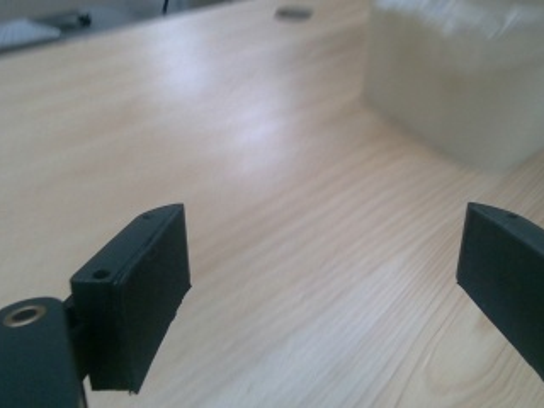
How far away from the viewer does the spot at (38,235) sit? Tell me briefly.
It's 21.8 cm away.
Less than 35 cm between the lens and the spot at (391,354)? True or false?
True
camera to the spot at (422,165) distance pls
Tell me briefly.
The spot at (422,165) sits about 26.1 cm away.
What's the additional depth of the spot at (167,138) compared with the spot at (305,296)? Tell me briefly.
Looks like 9.5 cm.
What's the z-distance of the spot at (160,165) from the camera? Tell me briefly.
About 26.1 cm from the camera.
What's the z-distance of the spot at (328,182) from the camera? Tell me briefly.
24.8 cm, roughly.
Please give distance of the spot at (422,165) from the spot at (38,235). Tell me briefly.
I'd say 25.3 cm.
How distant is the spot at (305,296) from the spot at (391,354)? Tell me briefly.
roughly 4.9 cm
